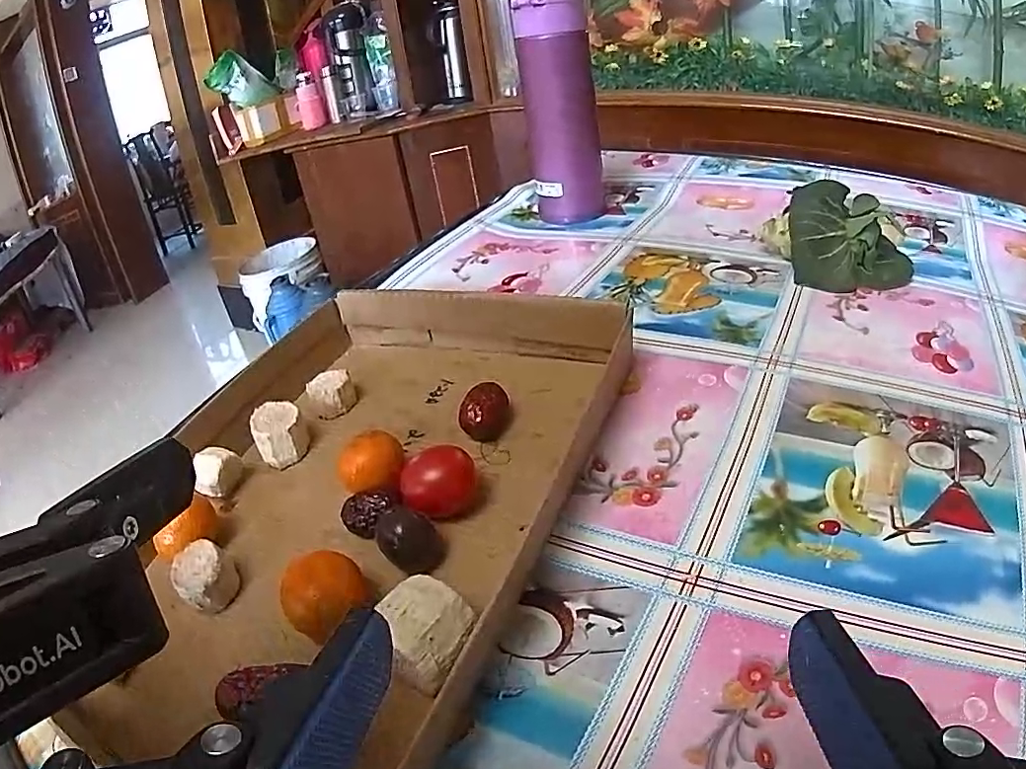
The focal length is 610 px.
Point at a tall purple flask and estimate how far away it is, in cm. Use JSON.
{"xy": [550, 12], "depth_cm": 39.3}
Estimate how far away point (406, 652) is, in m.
0.174
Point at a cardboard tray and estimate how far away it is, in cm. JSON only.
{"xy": [413, 350], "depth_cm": 36.5}
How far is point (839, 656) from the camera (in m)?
0.094
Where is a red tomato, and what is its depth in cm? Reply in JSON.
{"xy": [440, 475], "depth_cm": 23.8}
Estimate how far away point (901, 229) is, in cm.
45.1
